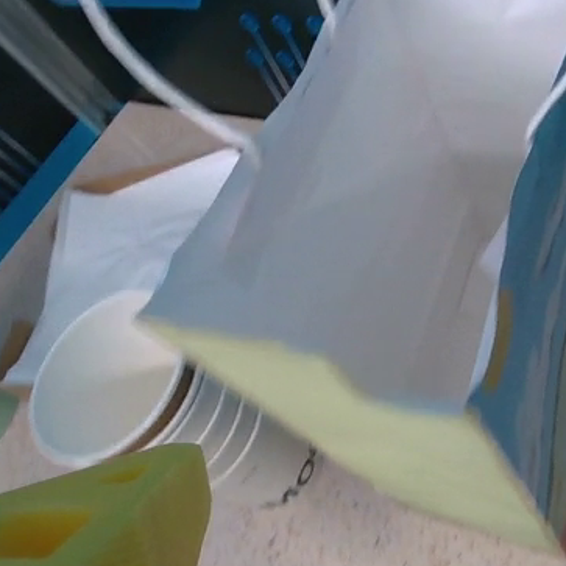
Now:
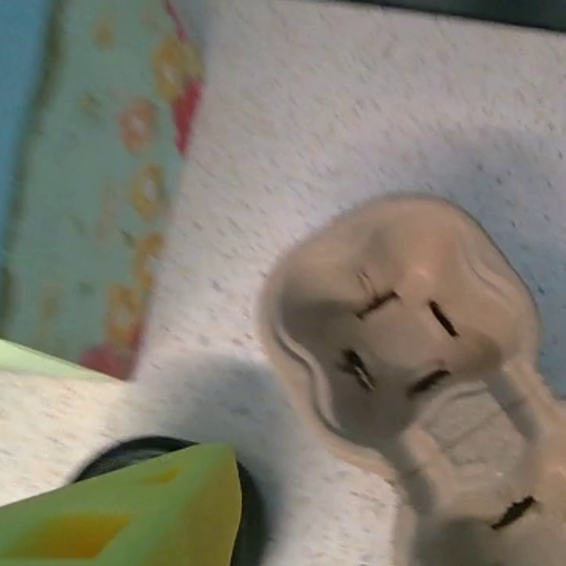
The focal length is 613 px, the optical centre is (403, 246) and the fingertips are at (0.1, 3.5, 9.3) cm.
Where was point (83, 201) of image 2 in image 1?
out of view
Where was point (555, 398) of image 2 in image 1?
out of view
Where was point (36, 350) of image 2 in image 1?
[550, 526]
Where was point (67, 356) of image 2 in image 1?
[558, 533]
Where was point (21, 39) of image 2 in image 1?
out of view
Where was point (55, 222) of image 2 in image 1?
[564, 413]
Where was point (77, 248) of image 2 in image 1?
out of view
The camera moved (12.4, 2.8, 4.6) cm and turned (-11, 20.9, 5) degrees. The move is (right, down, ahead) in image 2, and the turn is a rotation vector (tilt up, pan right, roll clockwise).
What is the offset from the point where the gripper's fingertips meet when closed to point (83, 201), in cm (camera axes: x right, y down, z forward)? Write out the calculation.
Match in image 1: out of view, so can't triangulate
Estimated depth ≈ 29.1 cm
Right of the camera = (x - centre x) · depth / focal length = (83 - 403) · 29.1 / 613 = -15.2 cm
Down from the camera = (y - centre y) · depth / focal length = (201 - 246) · 29.1 / 613 = -2.1 cm
Offset = (right, down, depth) - fingertips = (-15.2, -2.1, 29.1) - (0.1, 3.5, 9.3) = (-15.3, -5.6, 19.8) cm
Is that point where the fingertips would close? no
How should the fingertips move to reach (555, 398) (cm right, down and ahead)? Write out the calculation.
Match in image 1: out of view, so can't triangulate
Estimated depth ≈ 23.3 cm
Right of the camera = (x - centre x) · depth / focal length = (555 - 403) · 23.3 / 613 = 5.8 cm
Down from the camera = (y - centre y) · depth / focal length = (398 - 246) · 23.3 / 613 = 5.8 cm
Offset = (right, down, depth) - fingertips = (5.8, 5.8, 23.3) - (0.1, 3.5, 9.3) = (5.7, 2.3, 14.0) cm
Is that point where the fingertips would close? no
